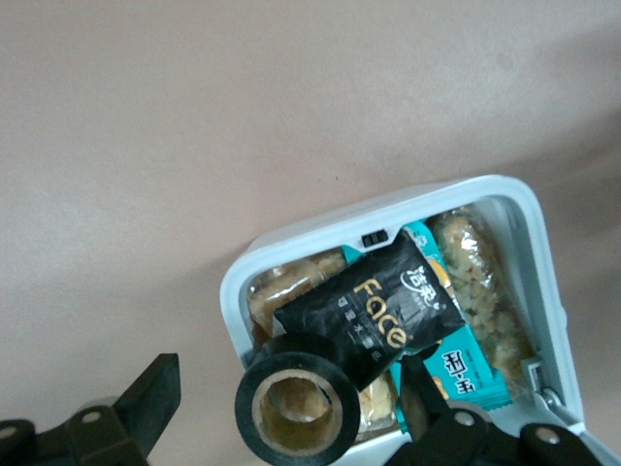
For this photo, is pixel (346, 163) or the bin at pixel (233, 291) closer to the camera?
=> the bin at pixel (233, 291)
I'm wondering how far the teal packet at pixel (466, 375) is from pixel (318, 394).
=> around 75 millimetres
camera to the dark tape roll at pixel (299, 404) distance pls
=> around 163 millimetres
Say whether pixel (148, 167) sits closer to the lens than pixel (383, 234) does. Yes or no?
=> no
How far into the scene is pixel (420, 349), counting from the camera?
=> around 174 millimetres
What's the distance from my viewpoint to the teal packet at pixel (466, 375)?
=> around 183 millimetres
